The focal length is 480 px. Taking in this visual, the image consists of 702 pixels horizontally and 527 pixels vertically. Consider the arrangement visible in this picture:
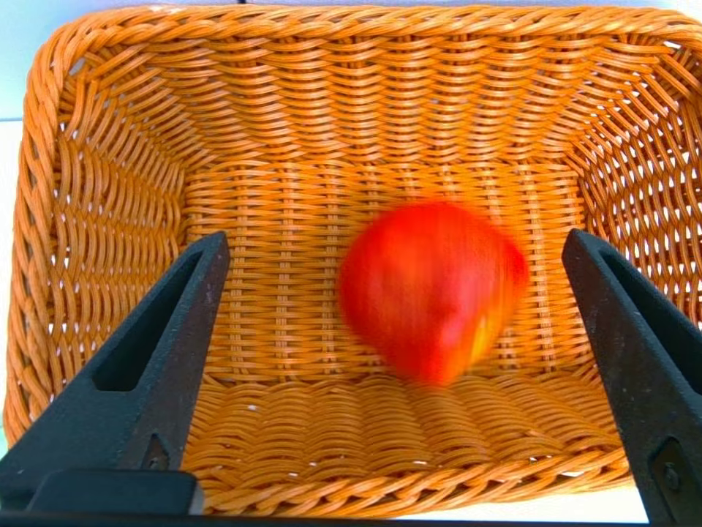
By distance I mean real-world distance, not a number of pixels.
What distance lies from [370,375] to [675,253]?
0.15 m

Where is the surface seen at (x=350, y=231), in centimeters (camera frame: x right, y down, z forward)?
(0.0, -1.7, 25.9)

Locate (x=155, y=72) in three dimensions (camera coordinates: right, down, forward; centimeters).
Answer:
(-8.4, -8.1, 20.3)

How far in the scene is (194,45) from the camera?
0.19 metres

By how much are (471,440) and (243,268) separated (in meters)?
0.14

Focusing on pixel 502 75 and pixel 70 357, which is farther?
pixel 502 75

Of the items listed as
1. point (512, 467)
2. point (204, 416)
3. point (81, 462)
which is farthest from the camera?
point (204, 416)

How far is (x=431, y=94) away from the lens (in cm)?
22.5

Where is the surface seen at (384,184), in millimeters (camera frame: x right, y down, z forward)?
(19, -44, 265)

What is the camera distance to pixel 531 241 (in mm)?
264

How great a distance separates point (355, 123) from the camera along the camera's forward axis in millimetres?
240

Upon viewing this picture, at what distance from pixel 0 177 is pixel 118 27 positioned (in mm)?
140

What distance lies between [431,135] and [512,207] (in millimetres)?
63

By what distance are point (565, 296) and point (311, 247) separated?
141 mm

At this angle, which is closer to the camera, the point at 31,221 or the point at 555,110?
the point at 31,221

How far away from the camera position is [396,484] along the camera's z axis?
167 millimetres

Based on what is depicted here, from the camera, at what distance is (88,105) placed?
7.67 inches

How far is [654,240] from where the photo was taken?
0.22 metres

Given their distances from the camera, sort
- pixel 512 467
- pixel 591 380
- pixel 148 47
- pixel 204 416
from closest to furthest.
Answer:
pixel 512 467 < pixel 148 47 < pixel 204 416 < pixel 591 380

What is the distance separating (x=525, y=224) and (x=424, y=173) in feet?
0.21

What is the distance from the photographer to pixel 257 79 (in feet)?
0.70

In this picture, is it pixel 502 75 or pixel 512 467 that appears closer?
pixel 512 467

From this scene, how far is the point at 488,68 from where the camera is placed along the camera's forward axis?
0.698 feet
